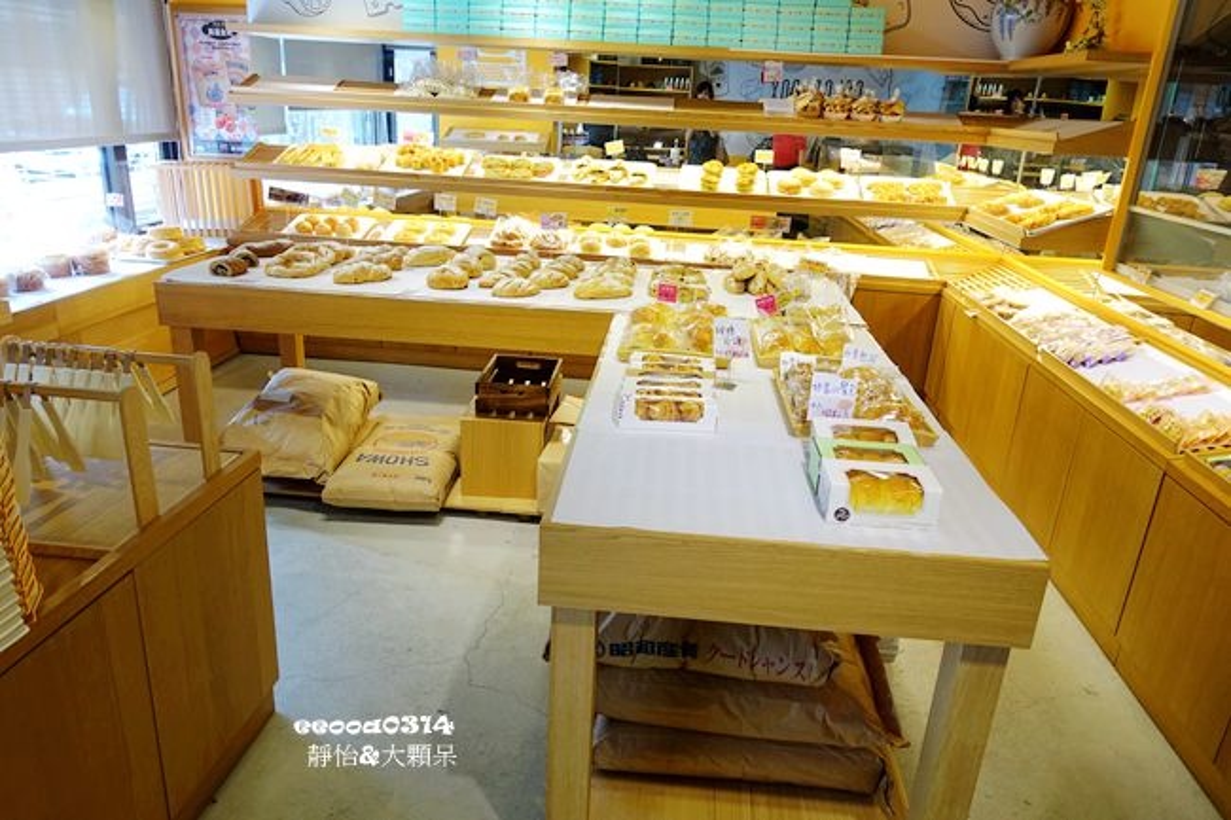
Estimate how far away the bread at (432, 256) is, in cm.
372.3
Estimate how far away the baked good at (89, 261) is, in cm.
383.0
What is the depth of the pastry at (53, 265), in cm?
354.1
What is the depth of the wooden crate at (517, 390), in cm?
316.2
